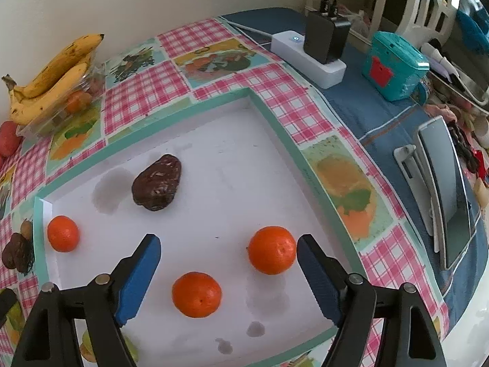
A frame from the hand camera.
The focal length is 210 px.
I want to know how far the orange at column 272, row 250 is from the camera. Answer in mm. 135
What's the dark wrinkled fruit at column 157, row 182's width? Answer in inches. 1.4
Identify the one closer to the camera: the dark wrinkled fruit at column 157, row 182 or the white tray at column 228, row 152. dark wrinkled fruit
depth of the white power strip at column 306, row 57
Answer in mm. 226
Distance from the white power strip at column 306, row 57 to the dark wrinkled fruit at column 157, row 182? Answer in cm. 24.0
